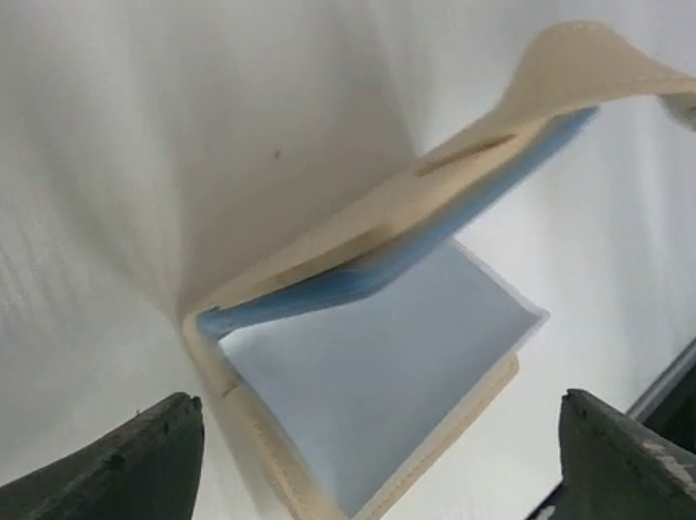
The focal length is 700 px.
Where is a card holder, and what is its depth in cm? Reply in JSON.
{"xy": [354, 339], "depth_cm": 21.3}
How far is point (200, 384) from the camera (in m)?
0.18
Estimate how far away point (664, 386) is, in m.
0.40
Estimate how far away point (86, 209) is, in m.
0.15
